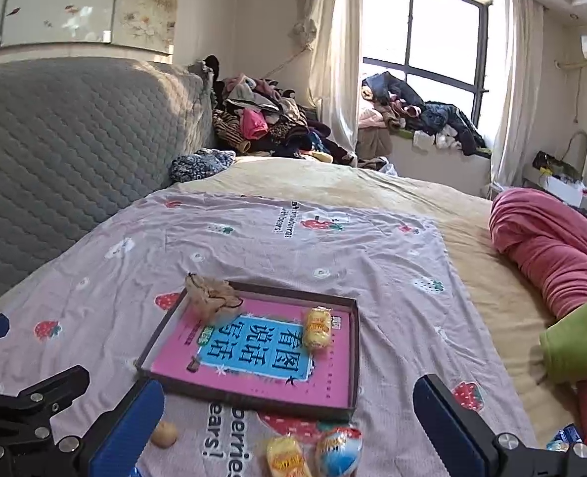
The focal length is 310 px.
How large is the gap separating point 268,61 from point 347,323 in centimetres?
257.0

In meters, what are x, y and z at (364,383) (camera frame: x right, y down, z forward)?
(0.101, 0.201, 0.384)

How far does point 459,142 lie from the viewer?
247.8 cm

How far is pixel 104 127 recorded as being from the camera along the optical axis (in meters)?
0.852

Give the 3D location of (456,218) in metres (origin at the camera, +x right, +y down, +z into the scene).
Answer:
(0.640, -0.102, 1.079)

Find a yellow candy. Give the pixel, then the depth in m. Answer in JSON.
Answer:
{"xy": [318, 328], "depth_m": 0.447}

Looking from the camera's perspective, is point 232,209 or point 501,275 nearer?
point 501,275

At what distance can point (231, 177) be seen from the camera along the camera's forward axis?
1.310 meters

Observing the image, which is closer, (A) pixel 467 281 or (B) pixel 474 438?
(B) pixel 474 438

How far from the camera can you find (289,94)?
232.7 cm

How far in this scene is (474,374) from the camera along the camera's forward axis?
391 millimetres

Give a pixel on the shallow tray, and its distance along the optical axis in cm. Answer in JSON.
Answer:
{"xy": [354, 341], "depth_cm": 44.5}

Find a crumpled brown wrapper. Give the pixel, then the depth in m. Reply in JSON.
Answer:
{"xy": [214, 299], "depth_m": 0.467}

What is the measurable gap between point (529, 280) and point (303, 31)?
99.04 inches

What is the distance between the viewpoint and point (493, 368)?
40.5 cm

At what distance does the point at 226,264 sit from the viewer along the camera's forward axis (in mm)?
617

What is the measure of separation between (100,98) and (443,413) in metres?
1.174

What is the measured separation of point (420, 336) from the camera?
47.3 cm

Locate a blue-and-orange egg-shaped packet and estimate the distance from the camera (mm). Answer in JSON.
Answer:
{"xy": [339, 453], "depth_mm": 245}

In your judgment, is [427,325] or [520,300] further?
[520,300]

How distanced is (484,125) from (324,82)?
1.837 meters
